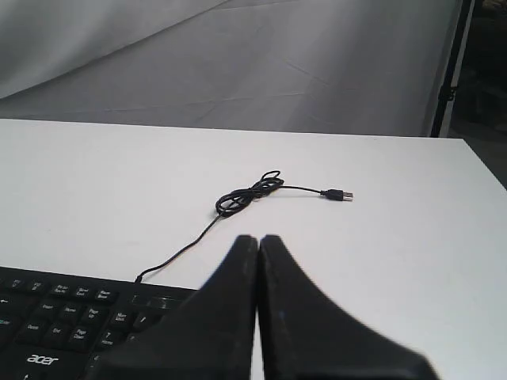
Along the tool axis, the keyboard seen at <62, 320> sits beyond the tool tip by 14.8 cm.
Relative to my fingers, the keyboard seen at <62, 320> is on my left.
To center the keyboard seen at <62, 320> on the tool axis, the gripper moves 14.8 cm left and 14.0 cm down.
